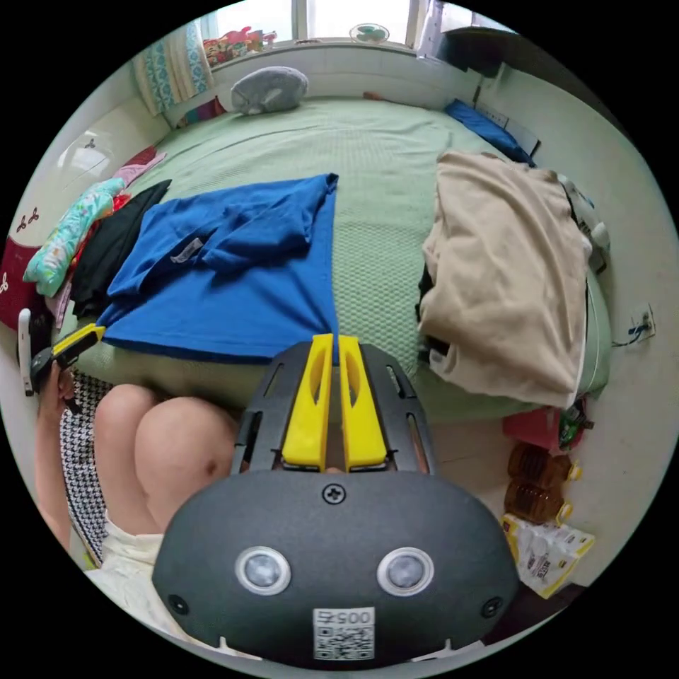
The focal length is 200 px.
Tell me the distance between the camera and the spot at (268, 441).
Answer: Approximately 6.2 centimeters
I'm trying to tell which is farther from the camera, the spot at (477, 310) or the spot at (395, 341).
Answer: The spot at (395, 341)
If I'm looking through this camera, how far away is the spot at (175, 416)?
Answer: Approximately 17.0 centimeters
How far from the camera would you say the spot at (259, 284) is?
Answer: Approximately 21.0 centimeters
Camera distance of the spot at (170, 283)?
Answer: Approximately 22.3 centimeters
